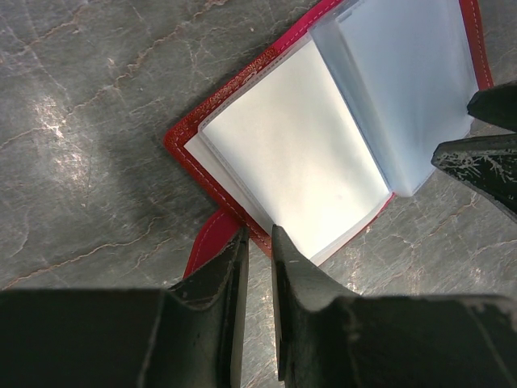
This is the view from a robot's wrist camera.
The red cover at (183, 131): nearer than 10 cm to the end effector's fingertips? Answer yes or no.
yes

